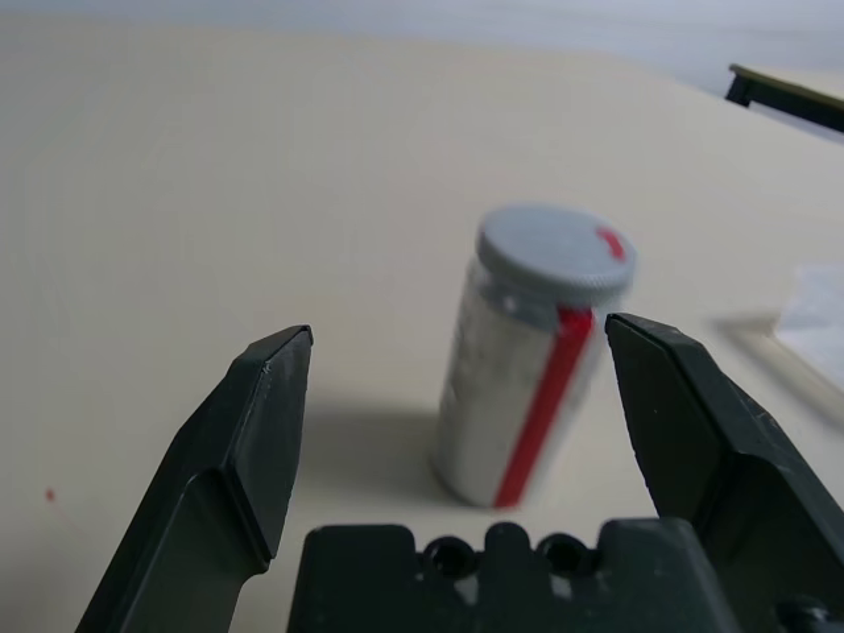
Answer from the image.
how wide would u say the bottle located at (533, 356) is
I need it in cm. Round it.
5
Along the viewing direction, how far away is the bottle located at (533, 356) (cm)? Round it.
16
